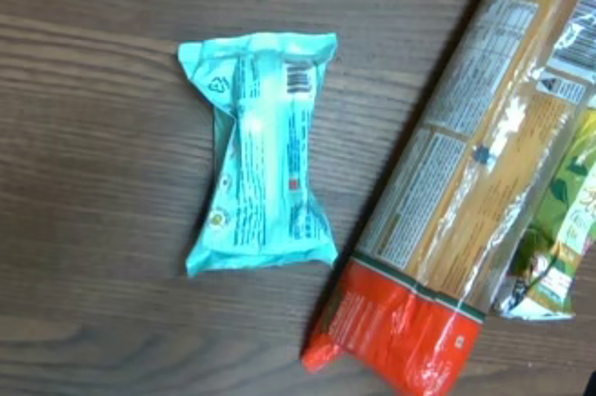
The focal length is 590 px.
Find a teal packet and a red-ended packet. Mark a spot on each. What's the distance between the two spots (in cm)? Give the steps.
Teal packet: pixel (258, 71), depth ≈ 30.3 cm
Red-ended packet: pixel (407, 307), depth ≈ 29.7 cm
Difference across the image ≈ 14.1 cm
Depth difference = 30.3 - 29.7 = 0.6 cm
Total distance = sqrt(difference across the image^2 + depth difference^2) = sqrt(14.1^2 + 0.6^2) = 14.1 cm
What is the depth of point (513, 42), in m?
0.310
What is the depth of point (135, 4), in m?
0.327
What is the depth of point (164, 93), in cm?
32.9
